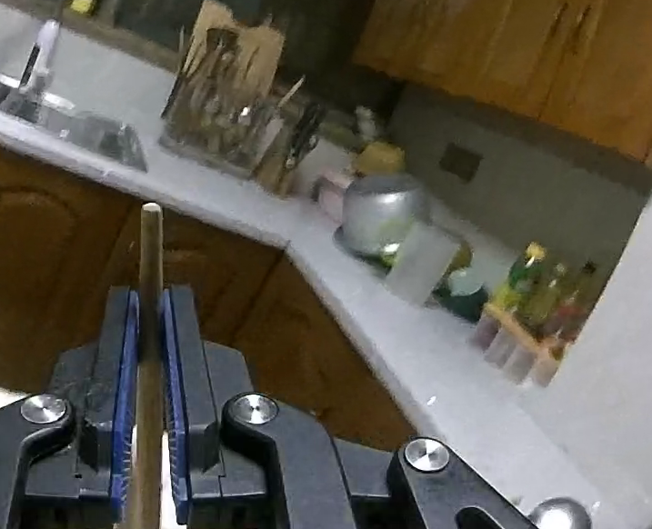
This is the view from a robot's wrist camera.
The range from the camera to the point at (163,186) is 1.1m.
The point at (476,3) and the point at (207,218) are 0.9m apart.
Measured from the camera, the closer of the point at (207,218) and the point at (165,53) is the point at (207,218).
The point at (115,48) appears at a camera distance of 1.4m.
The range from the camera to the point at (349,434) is 0.9m.
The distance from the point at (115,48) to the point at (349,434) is 1.2m.
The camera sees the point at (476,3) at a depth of 1.3m.
